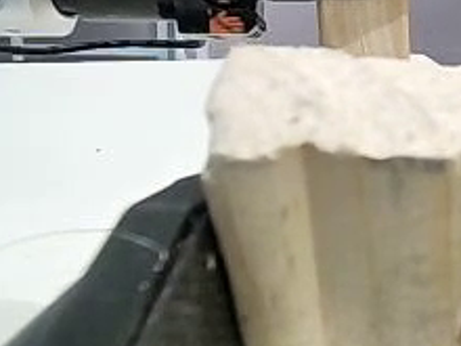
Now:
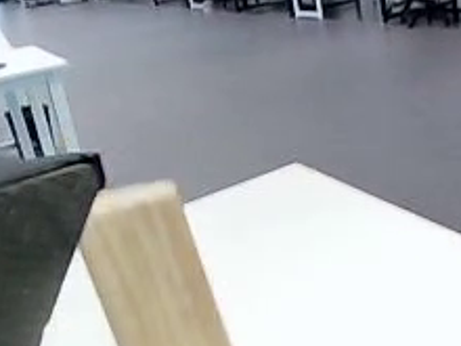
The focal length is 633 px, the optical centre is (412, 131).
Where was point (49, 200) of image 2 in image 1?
on the gripper
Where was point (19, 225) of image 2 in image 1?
on the gripper
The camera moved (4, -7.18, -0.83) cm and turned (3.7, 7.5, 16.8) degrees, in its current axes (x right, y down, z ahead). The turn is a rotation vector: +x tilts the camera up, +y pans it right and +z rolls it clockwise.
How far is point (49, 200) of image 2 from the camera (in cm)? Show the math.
In image 1: it moves with the camera, so can't triangulate
Depth ≈ 8.4 cm
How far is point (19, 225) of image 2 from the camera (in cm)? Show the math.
In image 1: it moves with the camera, so can't triangulate
Depth ≈ 7.9 cm
